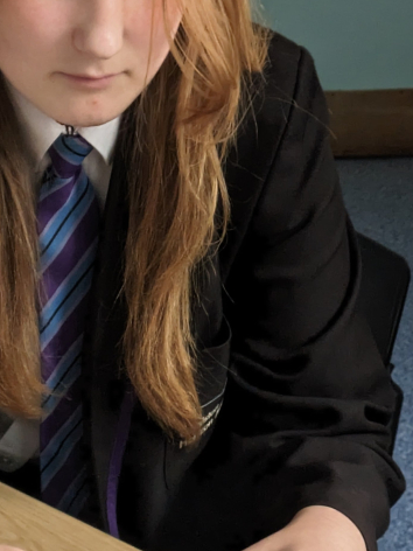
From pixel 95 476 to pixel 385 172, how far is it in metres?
3.24

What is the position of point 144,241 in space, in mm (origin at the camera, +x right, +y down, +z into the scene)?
(-49, -27, 953)

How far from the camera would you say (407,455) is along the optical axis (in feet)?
7.64

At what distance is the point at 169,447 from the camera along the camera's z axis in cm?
103

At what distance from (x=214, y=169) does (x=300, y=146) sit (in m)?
0.09

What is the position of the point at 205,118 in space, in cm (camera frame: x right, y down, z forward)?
(0, -12, 95)

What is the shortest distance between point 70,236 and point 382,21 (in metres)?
3.42

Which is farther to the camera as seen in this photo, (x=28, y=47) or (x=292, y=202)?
(x=292, y=202)

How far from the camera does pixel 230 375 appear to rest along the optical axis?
102 centimetres

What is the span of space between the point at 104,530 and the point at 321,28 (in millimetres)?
3424

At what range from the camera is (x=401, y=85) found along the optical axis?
14.0ft

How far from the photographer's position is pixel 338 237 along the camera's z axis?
1.03 meters

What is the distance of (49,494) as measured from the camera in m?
1.05

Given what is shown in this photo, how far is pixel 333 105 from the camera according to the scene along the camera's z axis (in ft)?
14.1

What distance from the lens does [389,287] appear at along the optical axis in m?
1.14

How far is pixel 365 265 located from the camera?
116 cm

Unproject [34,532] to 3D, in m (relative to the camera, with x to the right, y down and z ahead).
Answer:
(-0.12, 0.18, 0.84)

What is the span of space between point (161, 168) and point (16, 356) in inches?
7.3

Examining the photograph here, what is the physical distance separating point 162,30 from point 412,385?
1.84 meters
